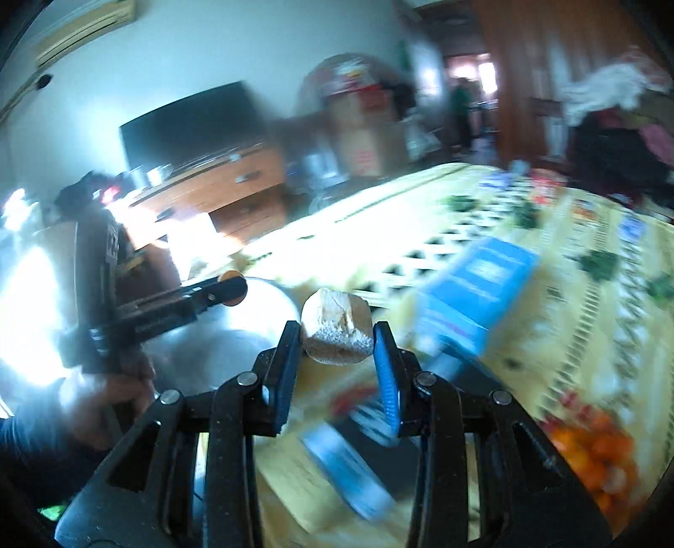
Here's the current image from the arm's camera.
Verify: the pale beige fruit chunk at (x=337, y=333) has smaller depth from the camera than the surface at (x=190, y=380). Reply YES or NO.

YES.

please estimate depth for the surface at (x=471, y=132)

Its depth is about 2.160 m.

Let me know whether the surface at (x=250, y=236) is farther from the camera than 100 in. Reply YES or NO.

NO.

